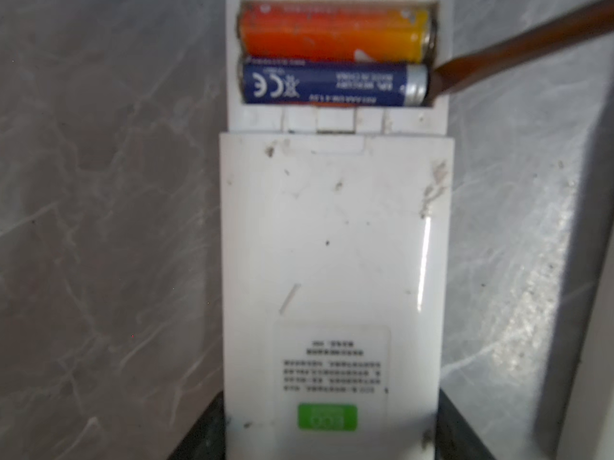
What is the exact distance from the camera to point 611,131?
2.97 inches

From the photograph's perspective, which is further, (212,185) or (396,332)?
(212,185)

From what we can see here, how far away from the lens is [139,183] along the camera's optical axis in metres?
0.10

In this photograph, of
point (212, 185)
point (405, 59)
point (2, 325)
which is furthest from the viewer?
point (2, 325)

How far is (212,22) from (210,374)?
0.10m

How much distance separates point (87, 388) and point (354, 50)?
0.430 ft

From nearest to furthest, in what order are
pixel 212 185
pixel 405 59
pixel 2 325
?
1. pixel 405 59
2. pixel 212 185
3. pixel 2 325

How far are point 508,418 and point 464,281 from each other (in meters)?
0.04

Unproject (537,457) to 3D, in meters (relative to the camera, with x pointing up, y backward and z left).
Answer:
(-0.063, -0.092, -0.069)

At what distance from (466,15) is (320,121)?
47mm

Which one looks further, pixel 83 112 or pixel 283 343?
pixel 83 112

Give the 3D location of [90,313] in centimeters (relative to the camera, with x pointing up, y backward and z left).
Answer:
(-2.5, -11.2, 7.0)

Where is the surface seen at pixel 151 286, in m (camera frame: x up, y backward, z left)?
(-0.017, -0.106, 0.049)

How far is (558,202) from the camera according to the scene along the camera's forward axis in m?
0.08

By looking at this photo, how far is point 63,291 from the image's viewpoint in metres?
0.11

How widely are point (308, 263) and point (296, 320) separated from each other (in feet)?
0.04

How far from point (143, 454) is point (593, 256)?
0.15m

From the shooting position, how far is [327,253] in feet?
0.25

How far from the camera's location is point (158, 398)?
112mm

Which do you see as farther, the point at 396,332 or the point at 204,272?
the point at 204,272

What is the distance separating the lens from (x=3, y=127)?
107 mm

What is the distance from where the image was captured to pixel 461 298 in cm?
8.9

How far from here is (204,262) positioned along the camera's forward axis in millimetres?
102
